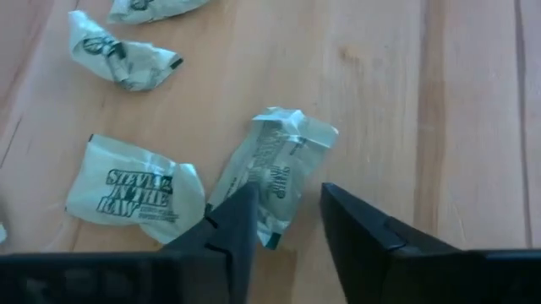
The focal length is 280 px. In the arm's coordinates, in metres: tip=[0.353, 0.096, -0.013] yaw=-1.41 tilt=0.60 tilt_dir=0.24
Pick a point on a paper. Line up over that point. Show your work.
Paper: at (279, 154)
Going straight down, the gripper lands at: (295, 197)
Offset right in the picture ≈ -0.006 m
Offset up in the picture ≈ 0.017 m
Picture right, in the arm's axes = (cos(yaw), sin(yaw)) = (cos(-1.41), sin(-1.41)) = (0.160, -0.987)
Picture up, in the arm's axes = (-sin(yaw), cos(yaw)) = (0.987, 0.160)
Move = offset right × picture right + offset up × picture up = -0.006 × (0.160, -0.987) + 0.017 × (0.987, 0.160) = (0.016, 0.009) m
Goal = tip + move = (0.353, 0.096) + (0.016, 0.009) = (0.369, 0.105) m
Distance to move = √(0.016² + 0.009²) = 0.018 m
Lined up to begin with (within 0.02 m)? 0.018 < 0.02, so yes
